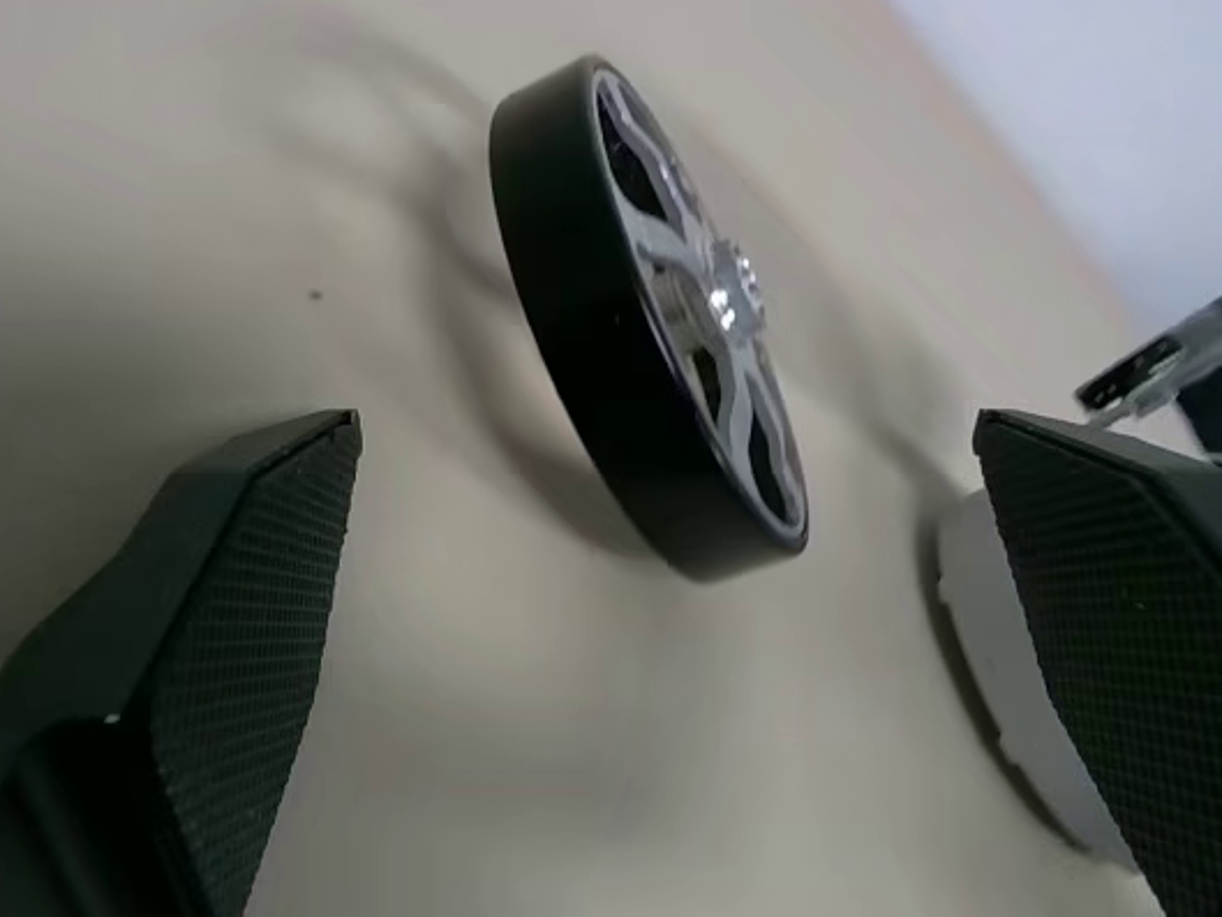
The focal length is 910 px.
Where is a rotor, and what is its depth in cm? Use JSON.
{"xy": [652, 329], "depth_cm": 10.2}
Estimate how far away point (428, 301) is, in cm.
13.7
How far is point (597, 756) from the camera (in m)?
0.114
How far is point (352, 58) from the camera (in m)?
0.153
